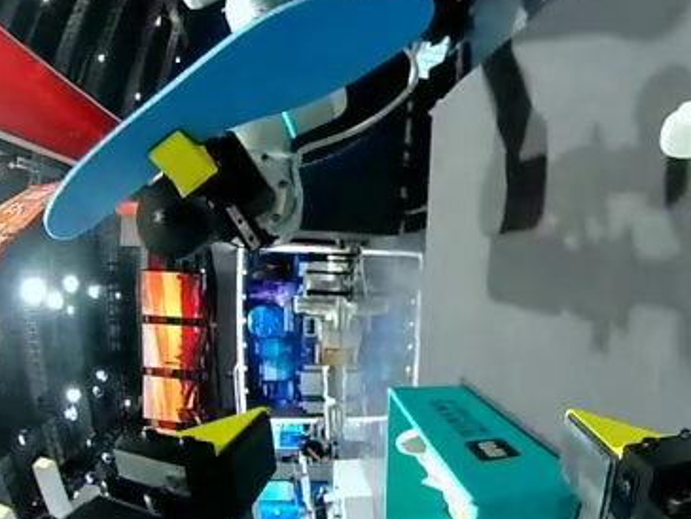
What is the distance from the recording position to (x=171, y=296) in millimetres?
6688

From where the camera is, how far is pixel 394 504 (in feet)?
2.212

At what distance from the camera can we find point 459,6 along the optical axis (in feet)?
9.314

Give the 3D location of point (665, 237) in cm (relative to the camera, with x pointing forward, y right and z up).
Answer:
(26.5, 27.2, 2.2)

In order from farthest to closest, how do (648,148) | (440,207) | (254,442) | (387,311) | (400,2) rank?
(387,311)
(440,207)
(648,148)
(400,2)
(254,442)

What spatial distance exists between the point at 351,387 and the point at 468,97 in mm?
5756

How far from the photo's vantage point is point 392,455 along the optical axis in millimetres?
670

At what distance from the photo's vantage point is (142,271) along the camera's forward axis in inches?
261.70

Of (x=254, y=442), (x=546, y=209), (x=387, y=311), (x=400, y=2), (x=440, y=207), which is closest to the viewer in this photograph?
(x=254, y=442)

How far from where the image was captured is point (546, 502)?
1.074 ft

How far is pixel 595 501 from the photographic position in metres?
0.066

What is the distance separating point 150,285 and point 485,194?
7.115 m

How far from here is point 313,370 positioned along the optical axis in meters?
6.879

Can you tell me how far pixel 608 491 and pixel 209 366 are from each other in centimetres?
730.7

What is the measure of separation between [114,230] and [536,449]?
7.373 meters

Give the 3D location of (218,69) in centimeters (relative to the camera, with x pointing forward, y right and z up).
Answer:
(17.0, -6.5, 8.9)

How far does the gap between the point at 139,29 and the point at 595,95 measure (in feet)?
23.772

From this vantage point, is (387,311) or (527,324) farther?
(387,311)

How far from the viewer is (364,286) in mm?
5309

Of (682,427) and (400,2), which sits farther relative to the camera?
(682,427)

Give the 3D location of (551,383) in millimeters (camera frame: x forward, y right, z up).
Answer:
(423, 245, -152)

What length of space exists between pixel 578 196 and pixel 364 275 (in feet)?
16.292

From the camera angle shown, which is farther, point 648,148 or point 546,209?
point 546,209
